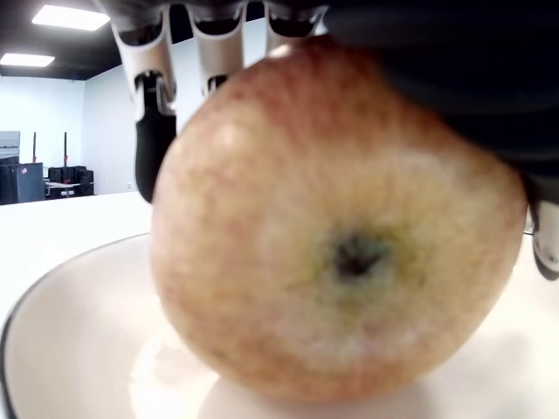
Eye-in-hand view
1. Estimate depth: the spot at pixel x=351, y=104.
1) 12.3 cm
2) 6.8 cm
2
